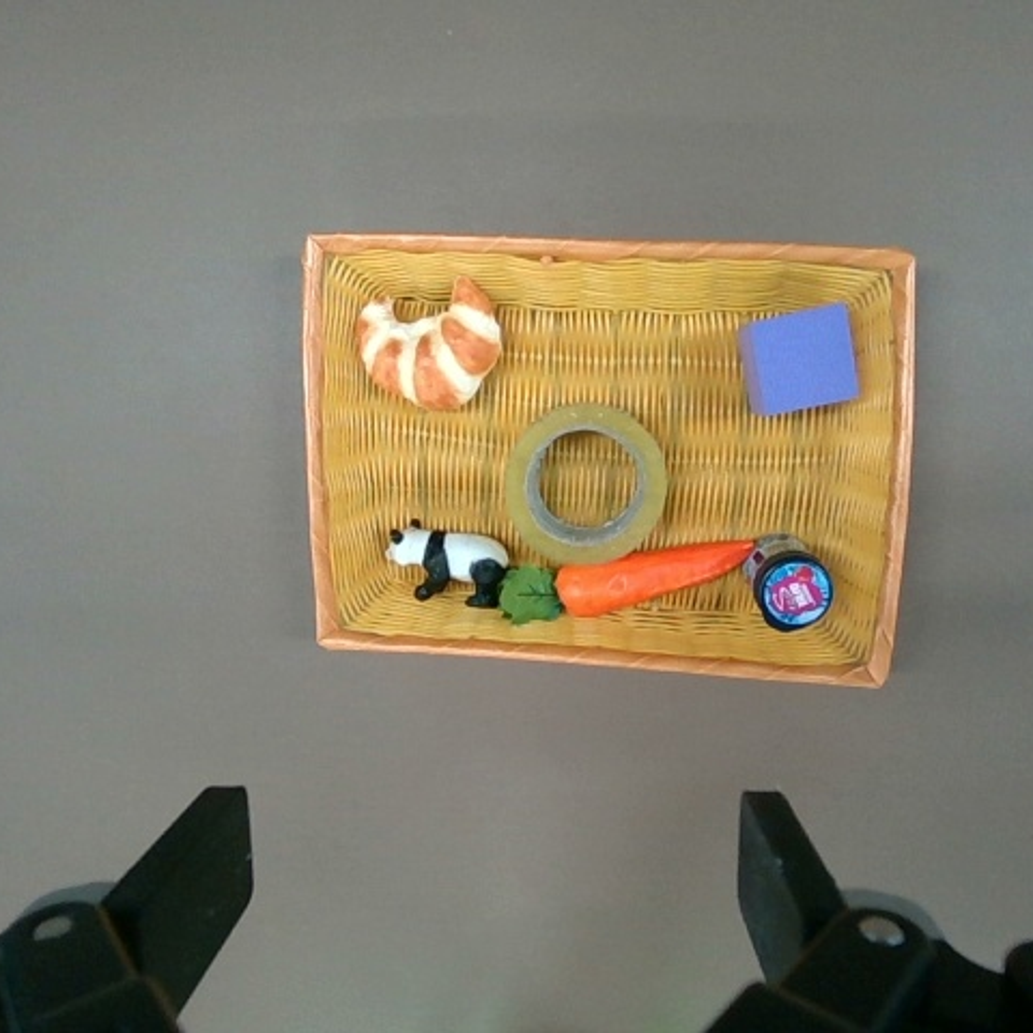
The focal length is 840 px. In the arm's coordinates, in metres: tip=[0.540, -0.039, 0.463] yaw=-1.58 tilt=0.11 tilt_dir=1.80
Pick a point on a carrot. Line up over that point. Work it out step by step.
Carrot: at (595, 590)
Going straight down, the gripper lands at: (595, 544)
Offset right in the picture ~ -0.001 m
Offset up in the picture ~ -0.033 m
Picture right, in the arm's axes = (cos(yaw), sin(yaw)) = (cos(-1.58), sin(-1.58)) = (-0.009, -1.000)
Picture up, in the arm's axes = (-sin(yaw), cos(yaw)) = (1.000, -0.009)
Move = offset right * picture right + offset up * picture up = -0.001 * (-0.009, -1.000) + (-0.033) * (1.000, -0.009) = (-0.033, 0.001) m
New position = tip + move = (0.540, -0.039) + (-0.033, 0.001) = (0.507, -0.038) m
Distance to move = sqrt((-0.033)**2 + 0.001**2) = 0.033 m
Lined up to begin with (within 0.02 m)? 0.033 >= 0.02, so no
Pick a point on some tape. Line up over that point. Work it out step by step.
Tape: at (567, 543)
Going straight down, the gripper lands at: (595, 544)
Offset right in the picture ~ -0.019 m
Offset up in the picture ~ 0.002 m
Picture right, in the arm's axes = (cos(yaw), sin(yaw)) = (cos(-1.58), sin(-1.58)) = (-0.009, -1.000)
Picture up, in the arm's axes = (-sin(yaw), cos(yaw)) = (1.000, -0.009)
Move = offset right * picture right + offset up * picture up = -0.019 * (-0.009, -1.000) + 0.002 * (1.000, -0.009) = (0.002, 0.019) m
New position = tip + move = (0.540, -0.039) + (0.002, 0.019) = (0.542, -0.020) m
Distance to move = sqrt(0.002**2 + 0.019**2) = 0.019 m
Lined up to begin with (within 0.02 m)? 0.019 < 0.02, so yes
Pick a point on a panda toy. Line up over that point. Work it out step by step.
Panda toy: at (450, 558)
Going straight down, the gripper lands at: (595, 544)
Offset right in the picture ~ -0.104 m
Offset up in the picture ~ -0.010 m
Picture right, in the arm's axes = (cos(yaw), sin(yaw)) = (cos(-1.58), sin(-1.58)) = (-0.009, -1.000)
Picture up, in the arm's axes = (-sin(yaw), cos(yaw)) = (1.000, -0.009)
Move = offset right * picture right + offset up * picture up = -0.104 * (-0.009, -1.000) + (-0.010) * (1.000, -0.009) = (-0.009, 0.104) m
New position = tip + move = (0.540, -0.039) + (-0.009, 0.104) = (0.531, 0.065) m
Distance to move = sqrt((-0.009)**2 + 0.104**2) = 0.104 m
Lined up to begin with (within 0.02 m)? 0.104 >= 0.02, so no
